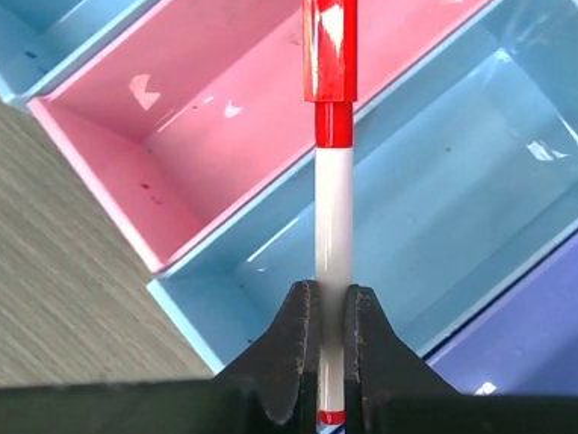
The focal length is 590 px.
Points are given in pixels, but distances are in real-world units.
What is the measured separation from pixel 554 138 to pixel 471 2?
0.234 feet

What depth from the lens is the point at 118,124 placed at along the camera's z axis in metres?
0.254

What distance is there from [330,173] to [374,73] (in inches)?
5.95

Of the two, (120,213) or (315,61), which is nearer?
(315,61)

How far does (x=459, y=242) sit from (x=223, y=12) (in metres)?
0.136

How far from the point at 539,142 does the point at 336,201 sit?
0.160 m

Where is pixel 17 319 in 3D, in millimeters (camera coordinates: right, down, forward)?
(-125, 48, 285)

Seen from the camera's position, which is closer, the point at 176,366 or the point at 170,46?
the point at 170,46

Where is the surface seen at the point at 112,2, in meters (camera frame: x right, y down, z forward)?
(-0.082, -0.100, 0.287)

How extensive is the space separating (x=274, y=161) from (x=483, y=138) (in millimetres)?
93

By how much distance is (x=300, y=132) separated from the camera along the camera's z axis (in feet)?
0.880

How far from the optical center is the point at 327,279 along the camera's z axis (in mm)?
131

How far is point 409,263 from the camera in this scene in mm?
256

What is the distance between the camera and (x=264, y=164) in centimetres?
27.0

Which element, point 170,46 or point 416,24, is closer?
point 170,46

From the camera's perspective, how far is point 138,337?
0.275 meters

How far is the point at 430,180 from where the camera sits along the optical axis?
0.842 feet

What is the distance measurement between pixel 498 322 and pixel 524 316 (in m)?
0.011

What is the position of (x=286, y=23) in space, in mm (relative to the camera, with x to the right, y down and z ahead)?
(-1, -88, 272)

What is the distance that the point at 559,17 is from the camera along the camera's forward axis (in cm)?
20.0

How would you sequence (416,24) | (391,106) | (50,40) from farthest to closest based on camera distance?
(50,40) > (416,24) > (391,106)

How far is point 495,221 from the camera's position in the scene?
251mm

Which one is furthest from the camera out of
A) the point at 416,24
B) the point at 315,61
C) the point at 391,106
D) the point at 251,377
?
the point at 416,24
